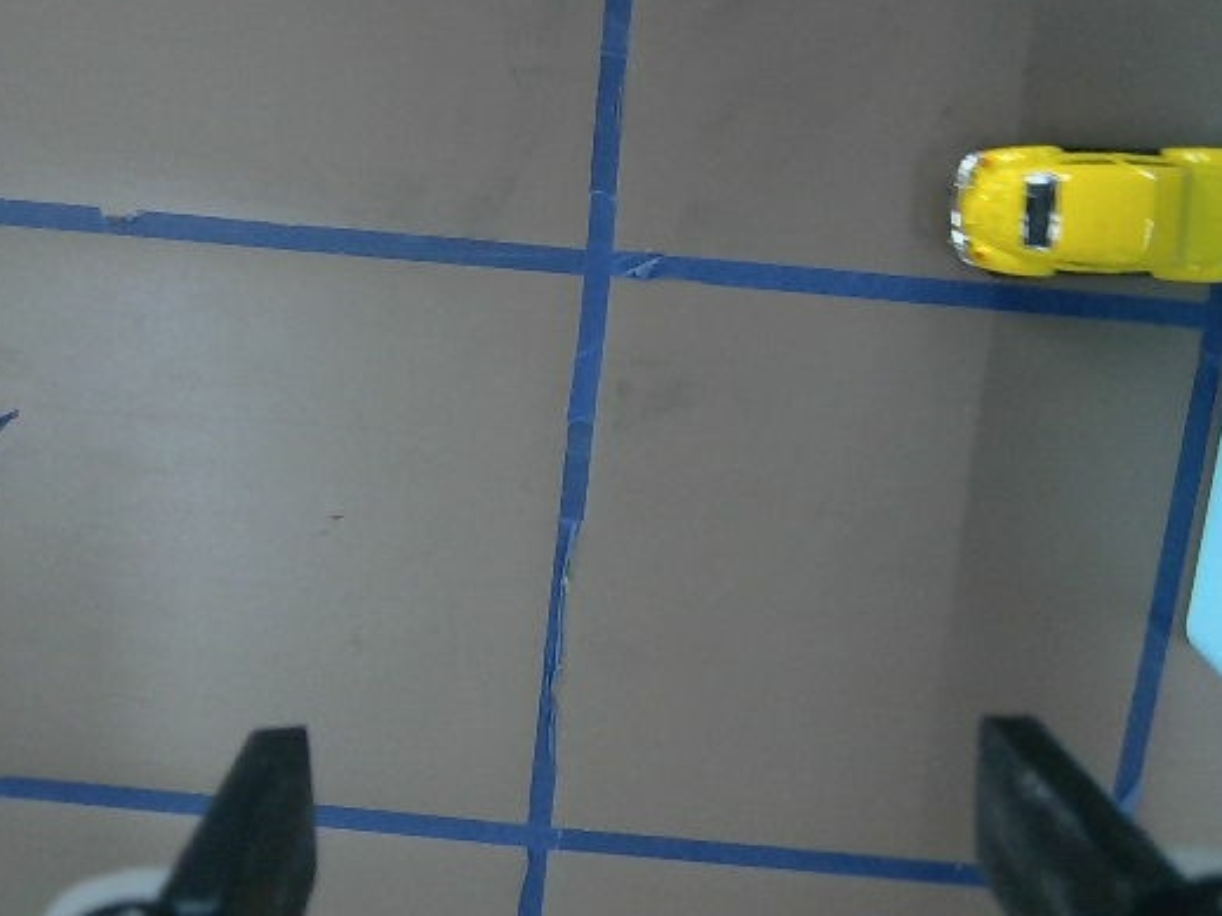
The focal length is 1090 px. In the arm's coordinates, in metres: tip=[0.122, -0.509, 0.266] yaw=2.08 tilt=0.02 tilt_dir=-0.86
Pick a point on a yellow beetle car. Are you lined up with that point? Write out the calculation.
Yellow beetle car: pixel (1039, 210)
Going straight down, the gripper lands at: (605, 432)
Error right in the picture ~ 0.153 m
Error up in the picture ~ 0.083 m
Picture right, in the arm's axes = (cos(yaw), sin(yaw)) = (cos(2.08), sin(2.08)) = (-0.487, 0.873)
Picture up, in the arm's axes = (-sin(yaw), cos(yaw)) = (-0.873, -0.487)
Move = error right * picture right + error up * picture up = 0.153 * (-0.487, 0.873) + 0.083 * (-0.873, -0.487) = (-0.147, 0.093) m
Target = tip + move = (0.122, -0.509) + (-0.147, 0.093) = (-0.025, -0.416) m
Distance to move = sqrt((-0.147)**2 + 0.093**2) = 0.174 m
Lined up (within 0.02 m)? 0.174 >= 0.02, so no
